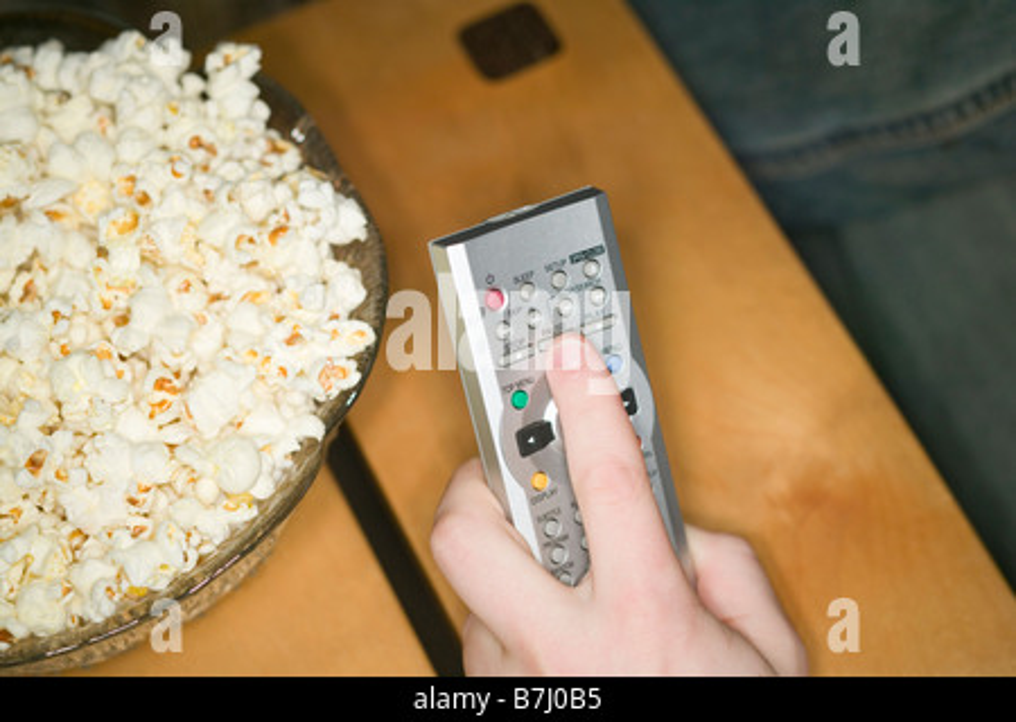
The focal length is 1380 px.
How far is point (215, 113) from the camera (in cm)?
44.5
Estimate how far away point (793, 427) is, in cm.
48.5
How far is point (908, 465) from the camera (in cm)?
48.1
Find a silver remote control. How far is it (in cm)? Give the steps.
Pixel: (511, 350)
Edge pixels: (520, 210), (579, 580)
Size in pixels = √((579 - 520)² + (580 - 210)²) = 375 px
Physical size ≈ 11.3 cm
Depth = focal length · physical size / size in pixels = 1380 · 11.3 / 375 = 41.6 cm
